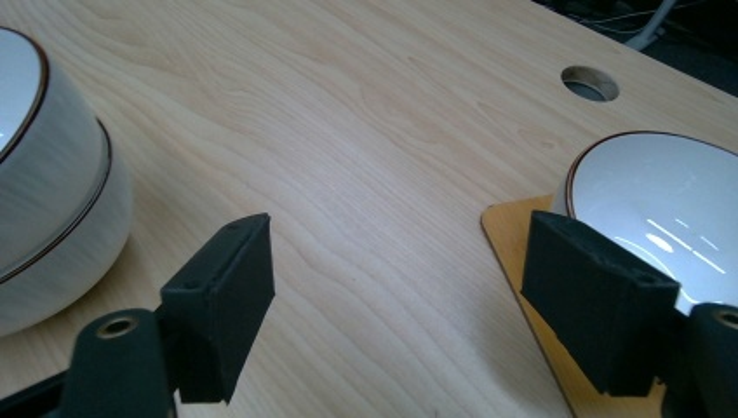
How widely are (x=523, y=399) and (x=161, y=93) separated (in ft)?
0.998

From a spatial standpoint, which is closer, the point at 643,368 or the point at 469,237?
the point at 643,368

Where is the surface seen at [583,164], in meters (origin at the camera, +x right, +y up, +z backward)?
(0.100, 0.021, -0.175)

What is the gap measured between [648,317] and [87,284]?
0.197m

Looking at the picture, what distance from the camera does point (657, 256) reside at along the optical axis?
20.0 centimetres

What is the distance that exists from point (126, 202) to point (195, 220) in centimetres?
4.9

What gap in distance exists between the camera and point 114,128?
0.841 ft

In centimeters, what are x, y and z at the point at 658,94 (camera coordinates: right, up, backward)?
(25.0, 9.8, -32.3)

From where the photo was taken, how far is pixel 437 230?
0.745 ft

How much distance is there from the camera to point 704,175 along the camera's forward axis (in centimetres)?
18.8

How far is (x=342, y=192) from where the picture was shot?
0.239 m

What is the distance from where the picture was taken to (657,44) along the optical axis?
4.823ft

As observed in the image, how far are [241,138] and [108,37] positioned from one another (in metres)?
0.170

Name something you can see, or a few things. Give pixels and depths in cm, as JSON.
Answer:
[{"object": "small white bowl", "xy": [669, 201], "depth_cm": 19.5}]

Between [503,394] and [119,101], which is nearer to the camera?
[503,394]

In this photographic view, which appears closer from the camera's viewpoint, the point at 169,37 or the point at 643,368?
the point at 643,368

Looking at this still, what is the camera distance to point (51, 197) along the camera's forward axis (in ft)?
0.425

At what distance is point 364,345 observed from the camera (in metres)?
0.186
